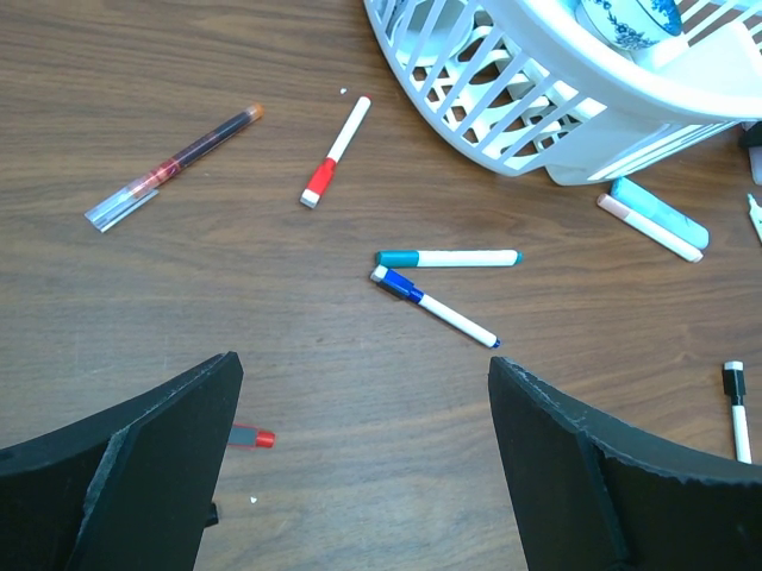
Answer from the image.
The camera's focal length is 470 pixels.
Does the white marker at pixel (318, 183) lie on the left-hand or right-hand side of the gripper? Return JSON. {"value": "left"}
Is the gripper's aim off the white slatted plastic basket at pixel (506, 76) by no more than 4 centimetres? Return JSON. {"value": false}
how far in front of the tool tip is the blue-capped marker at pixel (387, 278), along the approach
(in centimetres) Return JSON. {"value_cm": 14.7}
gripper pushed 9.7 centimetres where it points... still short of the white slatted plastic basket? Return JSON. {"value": true}
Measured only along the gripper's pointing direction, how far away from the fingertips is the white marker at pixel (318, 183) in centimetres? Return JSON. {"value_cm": 20.0}
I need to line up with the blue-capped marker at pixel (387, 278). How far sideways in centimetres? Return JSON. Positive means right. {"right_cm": 0.8}
